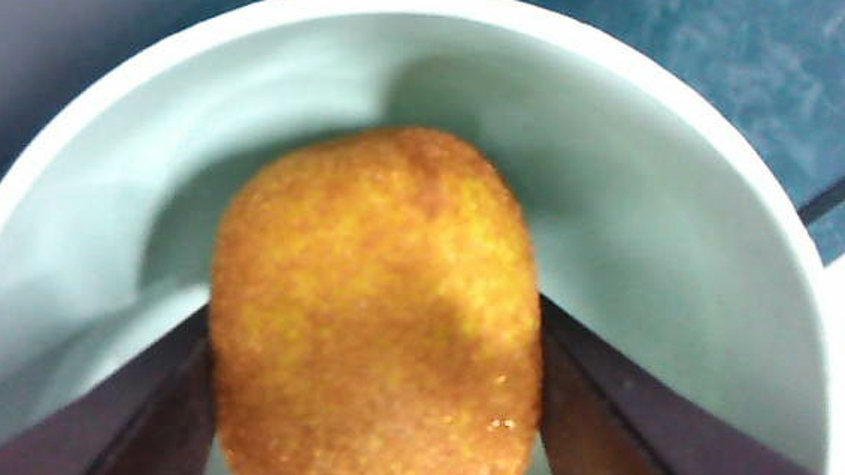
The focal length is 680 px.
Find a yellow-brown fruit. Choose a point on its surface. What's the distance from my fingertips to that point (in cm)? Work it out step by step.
Where the fingertips would meet: at (383, 314), depth ≈ 12.3 cm
Yellow-brown fruit: at (376, 318), depth ≈ 8.7 cm
Forward = object depth − fingertip depth = 8.7 − 12.3 = -3.6 cm
Right of the fingertips ≈ -0.1 cm
Down from the fingertips ≈ -0.8 cm
Distance = √(forward² + right² + down²) = √((-3.6)² + (-0.1)² + (-0.8)²) = 3.7 cm
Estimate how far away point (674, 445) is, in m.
0.075
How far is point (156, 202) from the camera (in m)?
0.124
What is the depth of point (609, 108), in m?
0.101
